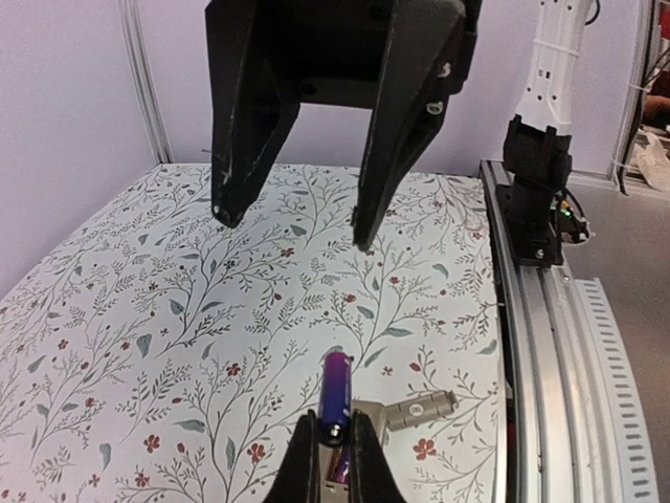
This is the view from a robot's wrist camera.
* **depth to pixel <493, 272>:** 0.397 m.
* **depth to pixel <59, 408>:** 0.270 m.
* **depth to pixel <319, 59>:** 0.135 m.
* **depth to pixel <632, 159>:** 0.586 m.
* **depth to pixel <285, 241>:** 0.474 m.
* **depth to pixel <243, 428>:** 0.266 m.
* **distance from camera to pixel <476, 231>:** 0.463 m.
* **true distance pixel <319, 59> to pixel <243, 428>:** 0.273 m.
